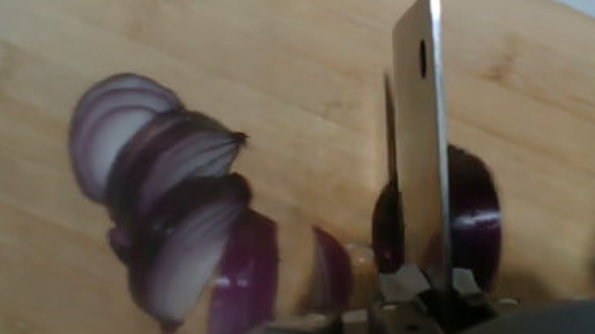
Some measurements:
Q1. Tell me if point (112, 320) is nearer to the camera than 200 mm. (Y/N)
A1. N

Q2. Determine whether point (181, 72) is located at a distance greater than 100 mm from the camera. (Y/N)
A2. Y

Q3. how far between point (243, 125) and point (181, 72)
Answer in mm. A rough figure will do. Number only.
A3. 33

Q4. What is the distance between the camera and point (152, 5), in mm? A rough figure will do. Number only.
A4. 289

